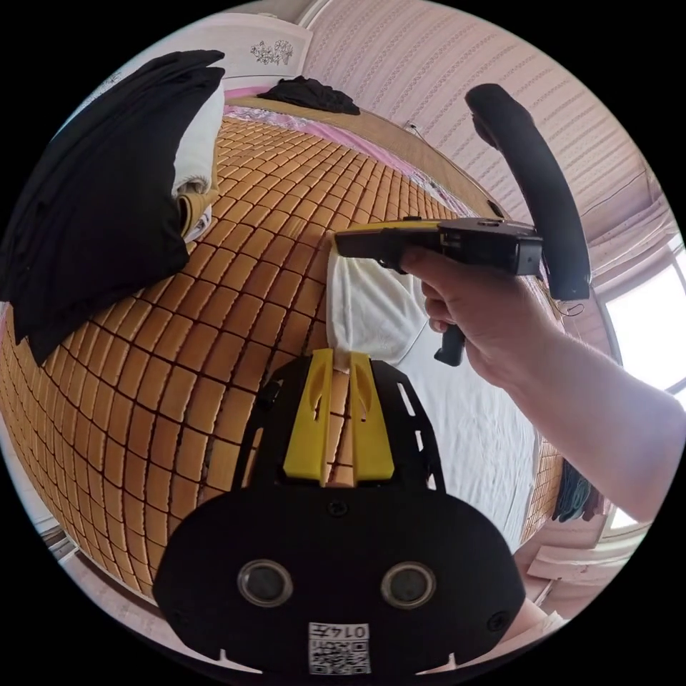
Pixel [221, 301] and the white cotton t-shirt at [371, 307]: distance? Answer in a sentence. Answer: Taking depth into account, pixel [221, 301] and the white cotton t-shirt at [371, 307] are 14.4 cm apart.
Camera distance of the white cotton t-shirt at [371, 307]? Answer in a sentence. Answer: The white cotton t-shirt at [371, 307] has a depth from the camera of 20.5 cm.
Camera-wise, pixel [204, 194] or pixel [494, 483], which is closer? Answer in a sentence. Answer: Looking at pixel [204, 194] and pixel [494, 483], the camera sits closer to pixel [204, 194].
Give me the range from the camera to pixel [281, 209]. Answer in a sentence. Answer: Seen from the camera, pixel [281, 209] lies at a depth of 20.1 cm.
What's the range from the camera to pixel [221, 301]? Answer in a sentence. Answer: The distance between the camera and pixel [221, 301] comes out to 15.0 cm.
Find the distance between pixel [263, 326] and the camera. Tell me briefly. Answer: The camera sees pixel [263, 326] at a depth of 15.9 cm.
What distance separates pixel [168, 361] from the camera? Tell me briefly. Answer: The image puts pixel [168, 361] at a depth of 11.9 cm.
